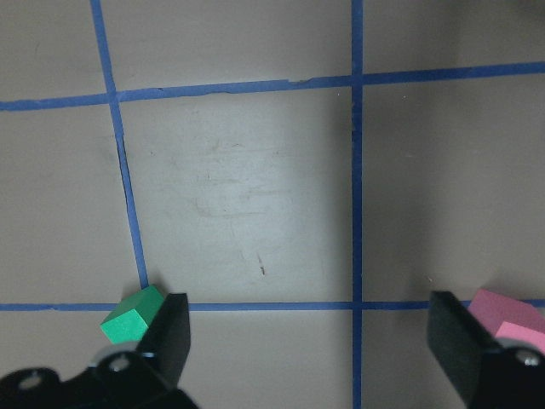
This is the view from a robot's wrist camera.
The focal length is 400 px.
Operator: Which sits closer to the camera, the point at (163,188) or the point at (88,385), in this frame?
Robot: the point at (88,385)
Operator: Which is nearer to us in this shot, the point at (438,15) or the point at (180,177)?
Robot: the point at (438,15)
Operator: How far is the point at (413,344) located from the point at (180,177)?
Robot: 12.4 inches
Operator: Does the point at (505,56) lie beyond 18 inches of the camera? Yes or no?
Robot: no
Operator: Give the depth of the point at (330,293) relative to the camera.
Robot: 17.2 inches
